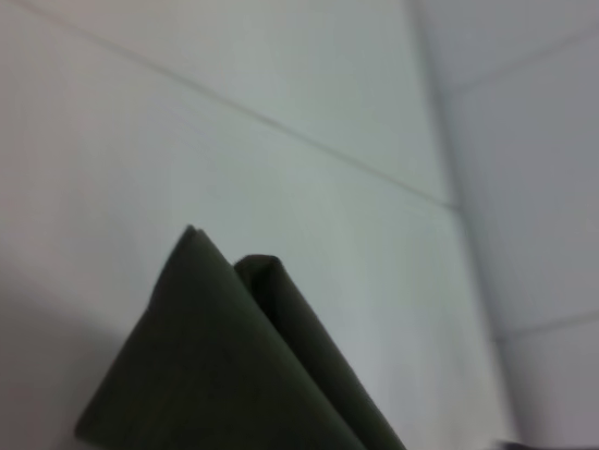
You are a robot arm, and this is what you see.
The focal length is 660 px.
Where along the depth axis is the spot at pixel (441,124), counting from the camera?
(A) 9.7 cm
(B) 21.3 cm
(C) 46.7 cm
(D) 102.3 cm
(D)
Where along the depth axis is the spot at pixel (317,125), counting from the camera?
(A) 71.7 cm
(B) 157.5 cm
(A)
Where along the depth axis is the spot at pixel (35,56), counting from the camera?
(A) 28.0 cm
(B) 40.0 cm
(B)
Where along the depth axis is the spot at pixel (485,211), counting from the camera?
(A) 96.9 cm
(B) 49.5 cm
(A)
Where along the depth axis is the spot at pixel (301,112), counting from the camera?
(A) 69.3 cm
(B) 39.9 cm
(A)
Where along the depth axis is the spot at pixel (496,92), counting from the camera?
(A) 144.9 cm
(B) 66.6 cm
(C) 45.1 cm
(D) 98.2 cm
(D)
